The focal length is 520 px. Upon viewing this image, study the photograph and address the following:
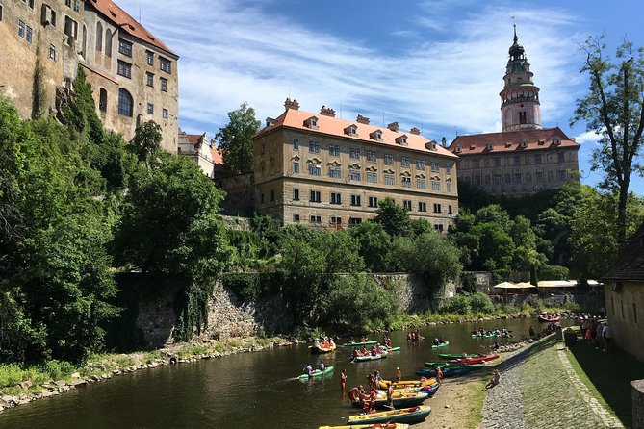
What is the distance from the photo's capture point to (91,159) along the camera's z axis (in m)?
46.0

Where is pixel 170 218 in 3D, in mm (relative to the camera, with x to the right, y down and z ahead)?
(-9646, 276, 33156)

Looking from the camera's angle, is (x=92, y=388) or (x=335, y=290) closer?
(x=92, y=388)

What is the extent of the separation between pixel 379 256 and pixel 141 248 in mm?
30703

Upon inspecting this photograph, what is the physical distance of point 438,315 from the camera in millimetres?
53281

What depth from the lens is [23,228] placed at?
86.1 feet

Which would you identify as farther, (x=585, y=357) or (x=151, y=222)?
(x=151, y=222)

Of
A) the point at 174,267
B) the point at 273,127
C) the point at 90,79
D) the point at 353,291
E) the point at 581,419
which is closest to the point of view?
the point at 581,419

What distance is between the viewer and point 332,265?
4462 cm

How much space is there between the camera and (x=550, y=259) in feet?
247

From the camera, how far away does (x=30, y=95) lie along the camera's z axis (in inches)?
1732

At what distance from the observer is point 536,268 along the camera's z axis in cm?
6731

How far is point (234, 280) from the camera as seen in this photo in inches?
1549

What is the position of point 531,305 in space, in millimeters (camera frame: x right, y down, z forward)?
(24604, 10666, 60906)

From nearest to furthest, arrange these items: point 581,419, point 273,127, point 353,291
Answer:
1. point 581,419
2. point 353,291
3. point 273,127

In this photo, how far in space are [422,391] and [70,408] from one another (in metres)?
15.1

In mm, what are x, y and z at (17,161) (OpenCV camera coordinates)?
(-15893, -2791, 27141)

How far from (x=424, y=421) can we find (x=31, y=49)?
4361cm

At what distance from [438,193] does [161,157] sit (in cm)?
3986

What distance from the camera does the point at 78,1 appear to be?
173ft

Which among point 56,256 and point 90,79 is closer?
point 56,256

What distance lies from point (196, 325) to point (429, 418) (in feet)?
66.7

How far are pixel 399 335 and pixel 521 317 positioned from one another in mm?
19903
